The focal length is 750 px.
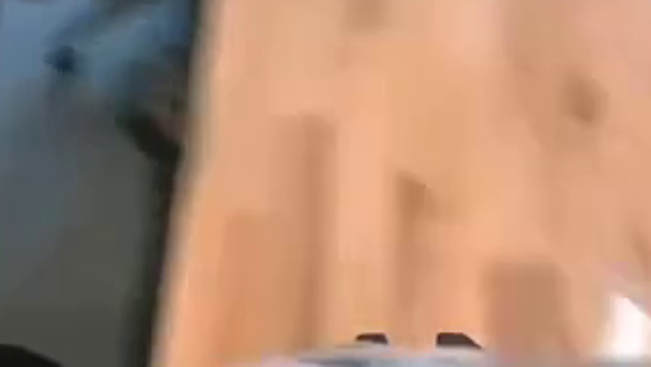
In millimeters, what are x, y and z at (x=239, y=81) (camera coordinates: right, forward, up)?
(-59, 522, 70)

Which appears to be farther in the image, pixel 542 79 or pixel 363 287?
pixel 542 79

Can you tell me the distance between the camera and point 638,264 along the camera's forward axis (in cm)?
37.6

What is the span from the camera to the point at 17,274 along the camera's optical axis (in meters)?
1.54

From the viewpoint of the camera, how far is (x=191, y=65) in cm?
54.3

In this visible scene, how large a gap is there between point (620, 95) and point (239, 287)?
0.825 feet

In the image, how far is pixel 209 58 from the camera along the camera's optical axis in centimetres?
54.3

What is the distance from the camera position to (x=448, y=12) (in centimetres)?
51.3

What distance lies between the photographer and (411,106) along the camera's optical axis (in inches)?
18.63

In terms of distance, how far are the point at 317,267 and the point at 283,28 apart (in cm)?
20.1

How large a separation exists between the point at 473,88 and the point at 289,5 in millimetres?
162

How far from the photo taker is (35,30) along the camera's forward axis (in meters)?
1.98

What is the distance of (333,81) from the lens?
0.50 m

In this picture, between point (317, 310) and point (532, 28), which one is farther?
point (532, 28)

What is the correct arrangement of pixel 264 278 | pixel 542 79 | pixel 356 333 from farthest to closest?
pixel 542 79 → pixel 264 278 → pixel 356 333

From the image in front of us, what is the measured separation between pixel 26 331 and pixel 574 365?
1.32 m

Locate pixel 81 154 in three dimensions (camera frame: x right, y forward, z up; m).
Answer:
(-0.546, 1.689, 0.062)

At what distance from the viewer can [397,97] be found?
48.0 cm

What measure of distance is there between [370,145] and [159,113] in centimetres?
13.0

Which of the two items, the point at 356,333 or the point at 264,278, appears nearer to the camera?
the point at 356,333

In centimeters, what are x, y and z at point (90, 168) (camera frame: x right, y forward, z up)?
(-51.8, 166.0, 3.1)

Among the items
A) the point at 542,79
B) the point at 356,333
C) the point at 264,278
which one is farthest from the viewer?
the point at 542,79

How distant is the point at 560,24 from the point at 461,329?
0.726ft
